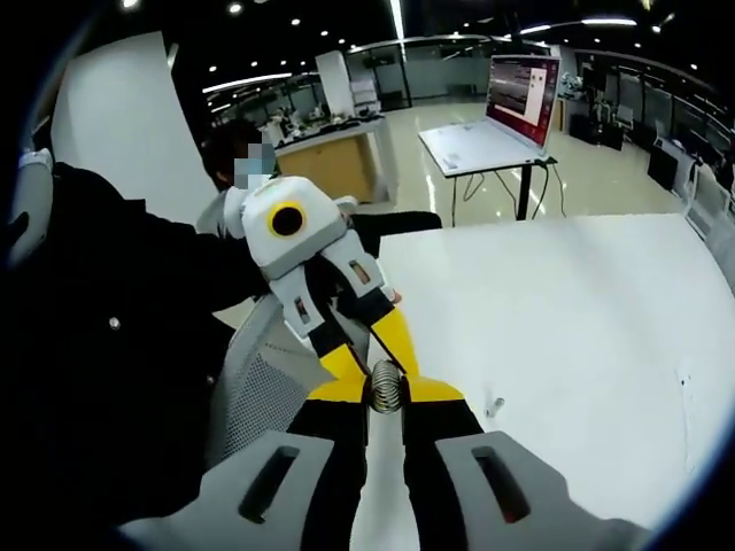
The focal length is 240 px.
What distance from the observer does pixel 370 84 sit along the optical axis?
3965mm

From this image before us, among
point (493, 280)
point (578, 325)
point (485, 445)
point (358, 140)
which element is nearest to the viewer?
point (485, 445)

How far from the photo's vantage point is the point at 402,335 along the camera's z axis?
0.16 m

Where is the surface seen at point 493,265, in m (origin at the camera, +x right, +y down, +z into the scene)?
(0.224, -0.013, 0.431)

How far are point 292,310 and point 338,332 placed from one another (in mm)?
39

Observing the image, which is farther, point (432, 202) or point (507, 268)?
point (432, 202)

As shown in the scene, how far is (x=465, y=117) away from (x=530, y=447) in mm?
4457

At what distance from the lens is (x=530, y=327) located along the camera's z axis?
32.4cm

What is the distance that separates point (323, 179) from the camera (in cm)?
209.0

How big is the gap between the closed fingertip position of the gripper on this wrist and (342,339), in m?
0.05

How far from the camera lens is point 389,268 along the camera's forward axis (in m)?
0.49

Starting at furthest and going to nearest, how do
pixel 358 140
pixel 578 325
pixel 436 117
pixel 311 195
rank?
pixel 436 117, pixel 358 140, pixel 578 325, pixel 311 195

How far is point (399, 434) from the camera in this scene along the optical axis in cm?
26.7

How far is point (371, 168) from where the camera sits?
208.4cm

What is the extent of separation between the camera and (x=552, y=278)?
1.215ft

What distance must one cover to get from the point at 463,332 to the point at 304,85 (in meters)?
5.15

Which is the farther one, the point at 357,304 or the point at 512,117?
the point at 512,117

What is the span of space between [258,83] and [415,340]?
17.080 feet

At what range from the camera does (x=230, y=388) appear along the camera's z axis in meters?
0.20

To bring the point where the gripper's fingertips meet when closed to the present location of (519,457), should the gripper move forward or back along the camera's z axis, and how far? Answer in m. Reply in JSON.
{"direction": "back", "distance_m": 0.084}

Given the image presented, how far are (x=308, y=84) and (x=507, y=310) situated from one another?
5.13 metres

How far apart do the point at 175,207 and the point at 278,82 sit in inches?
154.07

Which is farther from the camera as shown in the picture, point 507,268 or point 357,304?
point 507,268

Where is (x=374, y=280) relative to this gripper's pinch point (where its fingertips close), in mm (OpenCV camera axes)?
(-5, -56, 52)

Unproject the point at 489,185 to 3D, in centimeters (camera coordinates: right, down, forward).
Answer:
(112.9, -86.7, 214.0)

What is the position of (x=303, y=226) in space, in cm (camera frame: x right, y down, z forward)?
(-5.3, -3.3, 17.0)

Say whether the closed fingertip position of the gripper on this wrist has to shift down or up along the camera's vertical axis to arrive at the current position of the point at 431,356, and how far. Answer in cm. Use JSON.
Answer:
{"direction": "down", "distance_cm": 6.3}
